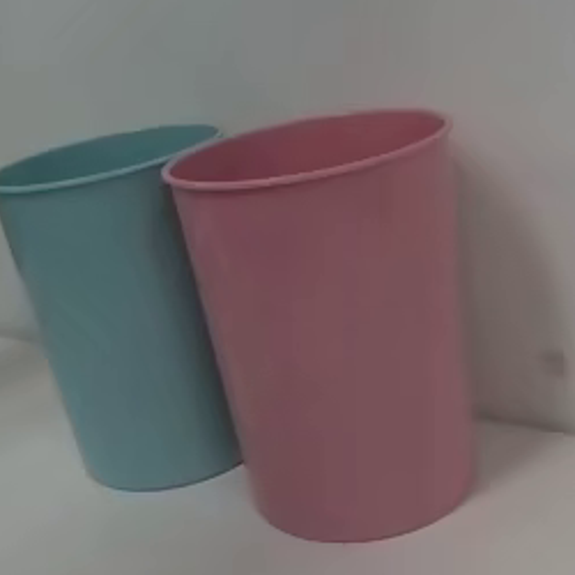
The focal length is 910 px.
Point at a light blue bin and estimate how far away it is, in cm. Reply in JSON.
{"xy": [120, 307], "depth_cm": 57.1}
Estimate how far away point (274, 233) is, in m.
0.453
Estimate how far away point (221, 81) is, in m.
0.648
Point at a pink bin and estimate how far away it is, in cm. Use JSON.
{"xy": [346, 325], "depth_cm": 47.3}
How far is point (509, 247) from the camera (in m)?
0.574
